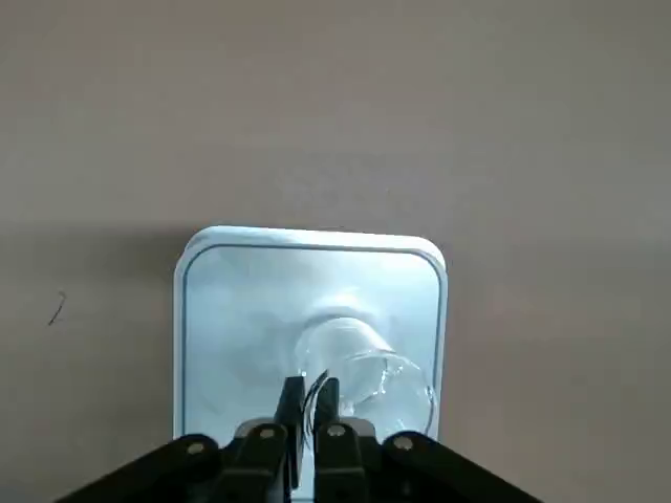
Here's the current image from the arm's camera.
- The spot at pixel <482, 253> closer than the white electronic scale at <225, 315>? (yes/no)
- No.
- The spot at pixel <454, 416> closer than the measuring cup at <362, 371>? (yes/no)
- No.
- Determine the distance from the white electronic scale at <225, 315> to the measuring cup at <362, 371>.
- 75 millimeters.
